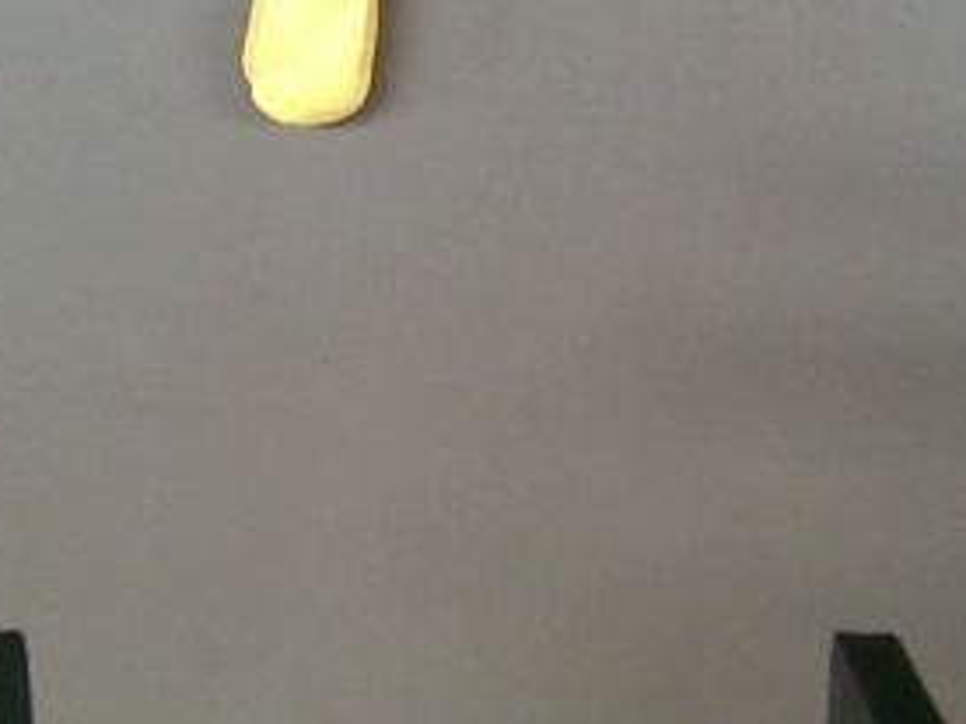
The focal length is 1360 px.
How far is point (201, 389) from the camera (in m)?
0.676
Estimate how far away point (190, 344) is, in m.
0.671
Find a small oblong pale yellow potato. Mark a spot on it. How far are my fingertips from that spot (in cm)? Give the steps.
Where the fingertips would meet: at (433, 723), depth ≈ 16.4 cm
Small oblong pale yellow potato: at (309, 47), depth ≈ 59.9 cm
Forward = object depth − fingertip depth = 59.9 − 16.4 = 43.5 cm
Right of the fingertips ≈ -8.2 cm
Down from the fingertips ≈ -13.4 cm
Total distance = √(forward² + right² + down²) = √(43.5² + (-8.2)² + (-13.4)²) = 46.2 cm
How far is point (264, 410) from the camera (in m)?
0.677
